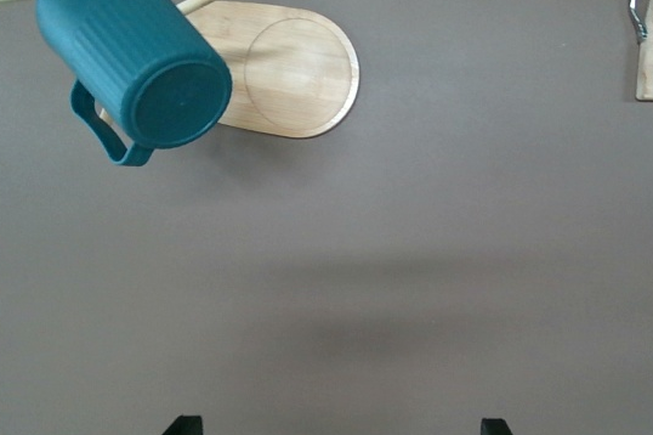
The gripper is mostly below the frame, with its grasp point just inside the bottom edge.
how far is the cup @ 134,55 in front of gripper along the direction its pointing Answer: 11.3 centimetres.
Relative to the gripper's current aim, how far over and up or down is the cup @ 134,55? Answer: 12.5 centimetres left; 16.2 centimetres up.
